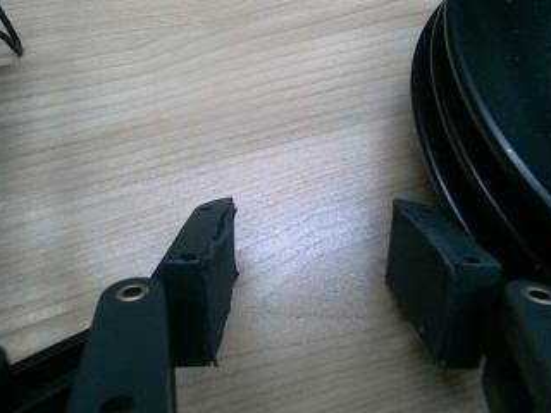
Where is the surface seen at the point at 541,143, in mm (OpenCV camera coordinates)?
(72, -17, 100)

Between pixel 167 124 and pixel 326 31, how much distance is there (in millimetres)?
86

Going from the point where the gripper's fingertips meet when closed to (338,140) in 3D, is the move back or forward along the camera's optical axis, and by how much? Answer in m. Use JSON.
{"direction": "forward", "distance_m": 0.023}

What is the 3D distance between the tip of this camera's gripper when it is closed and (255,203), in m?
0.02

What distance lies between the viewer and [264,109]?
0.14 m

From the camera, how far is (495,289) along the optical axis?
0.07 meters

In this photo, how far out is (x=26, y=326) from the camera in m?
0.10

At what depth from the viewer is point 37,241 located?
0.11 metres

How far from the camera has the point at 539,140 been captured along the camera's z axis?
101 millimetres

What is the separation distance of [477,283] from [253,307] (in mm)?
58

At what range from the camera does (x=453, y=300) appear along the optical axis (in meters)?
0.07

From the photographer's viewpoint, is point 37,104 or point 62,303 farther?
point 37,104

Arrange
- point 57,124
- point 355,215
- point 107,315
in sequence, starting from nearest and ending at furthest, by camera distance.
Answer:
point 107,315, point 355,215, point 57,124

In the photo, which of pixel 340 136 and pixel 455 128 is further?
pixel 340 136

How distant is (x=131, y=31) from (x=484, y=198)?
0.16m

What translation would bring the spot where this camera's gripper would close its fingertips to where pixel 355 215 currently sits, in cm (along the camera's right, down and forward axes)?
(1.5, -0.5, 0.6)

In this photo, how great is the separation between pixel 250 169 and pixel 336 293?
5.1 centimetres

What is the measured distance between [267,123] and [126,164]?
0.173ft

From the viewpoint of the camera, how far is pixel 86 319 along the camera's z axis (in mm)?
102

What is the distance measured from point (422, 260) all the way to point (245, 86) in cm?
10.4

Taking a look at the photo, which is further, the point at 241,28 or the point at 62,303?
the point at 241,28

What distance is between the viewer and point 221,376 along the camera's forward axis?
0.311 ft

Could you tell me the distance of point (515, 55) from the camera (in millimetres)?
115

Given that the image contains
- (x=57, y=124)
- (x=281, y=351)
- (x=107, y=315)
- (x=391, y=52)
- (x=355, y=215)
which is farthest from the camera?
(x=391, y=52)

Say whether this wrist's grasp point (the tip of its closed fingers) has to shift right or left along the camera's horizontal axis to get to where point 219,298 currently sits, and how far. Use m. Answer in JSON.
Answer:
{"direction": "left", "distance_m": 0.022}

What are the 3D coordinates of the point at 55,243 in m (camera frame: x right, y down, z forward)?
(-0.067, 0.011, 0.114)

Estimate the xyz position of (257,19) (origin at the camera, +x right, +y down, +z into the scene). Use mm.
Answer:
(-9, -88, 175)
